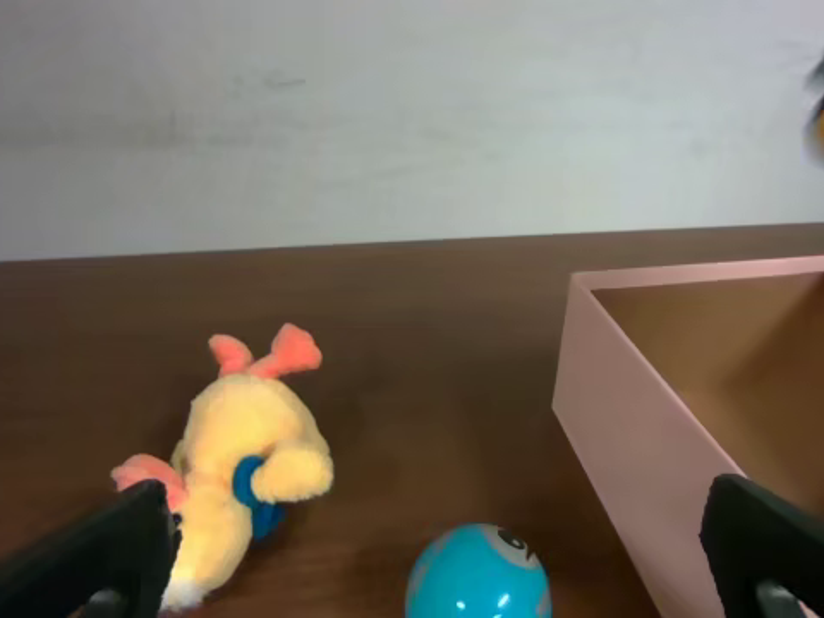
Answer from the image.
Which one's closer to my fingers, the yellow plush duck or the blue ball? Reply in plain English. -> The nearer one: the blue ball.
